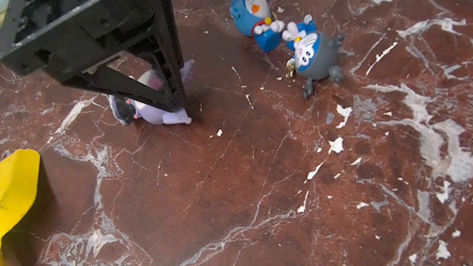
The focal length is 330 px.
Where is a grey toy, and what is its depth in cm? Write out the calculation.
Pixel: (314, 58)
Edge pixels: (290, 59), (338, 51)
Apparent span = √((338 − 290)² + (59 − 51)²) = 49 px
Real span ≈ 3.2 cm
Depth = focal length × real span ÷ apparent span = 330 × 3.2 ÷ 49 = 21.6 cm
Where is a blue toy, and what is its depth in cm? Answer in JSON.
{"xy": [249, 11], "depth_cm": 24.7}
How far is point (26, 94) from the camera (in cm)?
32.0
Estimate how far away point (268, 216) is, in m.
0.21
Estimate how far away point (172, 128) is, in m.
0.26
